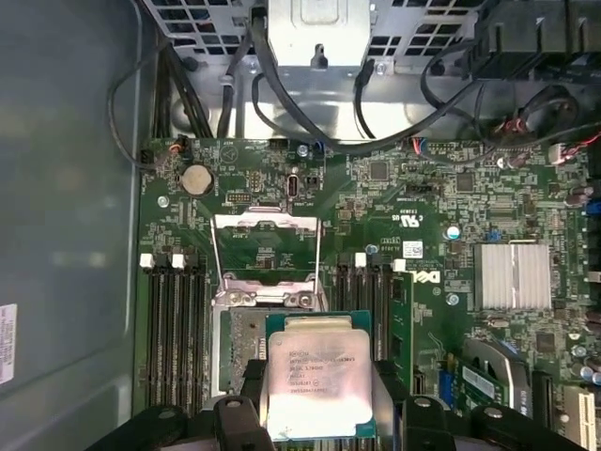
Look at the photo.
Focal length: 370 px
Q1. How far into the scene is pixel <456, 193>, counting from the camera?
A1. about 251 mm

Q2. From the camera's point of view, is pixel <70, 225> or pixel <129, 30> farther away?
A2. pixel <129, 30>

Q3. Tell me the distance from the viewpoint to pixel <184, 180>.
A3. about 249 mm

Q4. Compute the depth of pixel <575, 176> in camera coordinates.
A4. about 250 mm

Q5. 460 mm — is pixel <223, 250> closer than that to the camera? Reply YES or NO.
A5. YES

Q6. What is the depth value of pixel <102, 326>?
A6. about 213 mm

Q7. What's the as-the-crow-flies distance from pixel <184, 180> to pixel <129, 30>?
A7. about 103 mm

Q8. What's the spatial distance between pixel <575, 176> and pixel <102, 326>?
A8. about 316 mm

